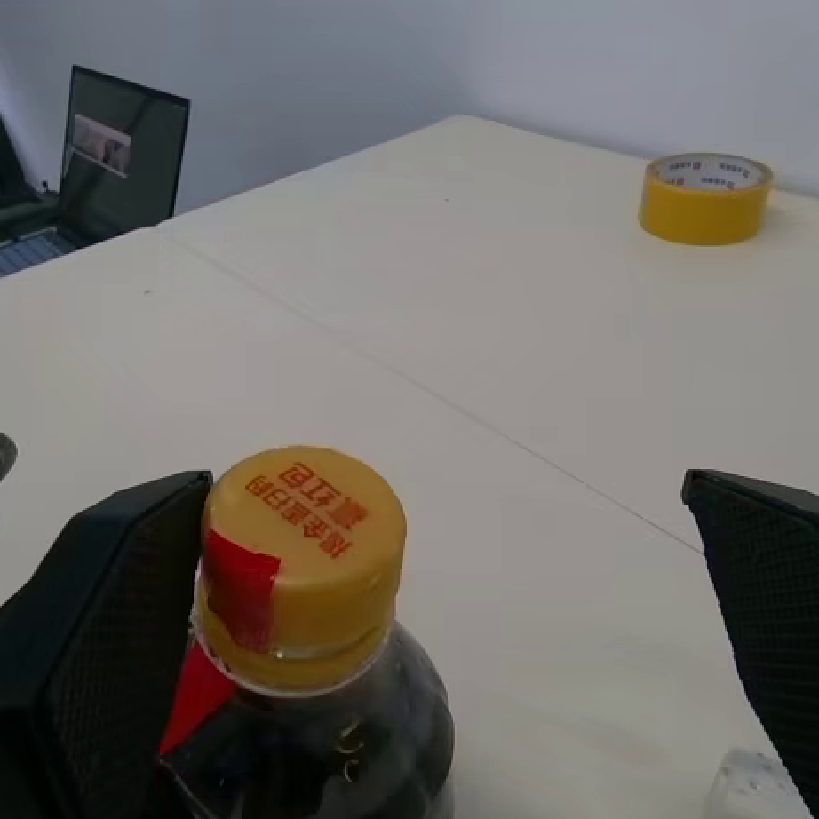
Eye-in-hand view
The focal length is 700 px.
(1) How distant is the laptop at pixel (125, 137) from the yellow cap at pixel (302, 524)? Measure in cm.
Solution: approx. 95.8 cm
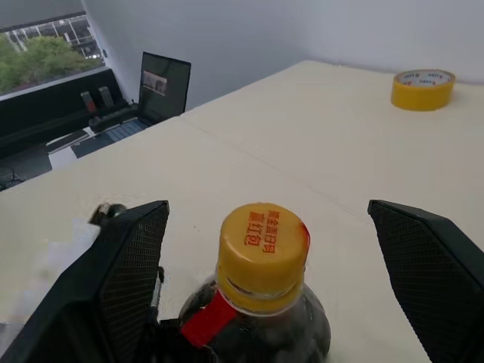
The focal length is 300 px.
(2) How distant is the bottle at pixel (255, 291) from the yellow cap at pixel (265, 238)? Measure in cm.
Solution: approx. 1.5 cm
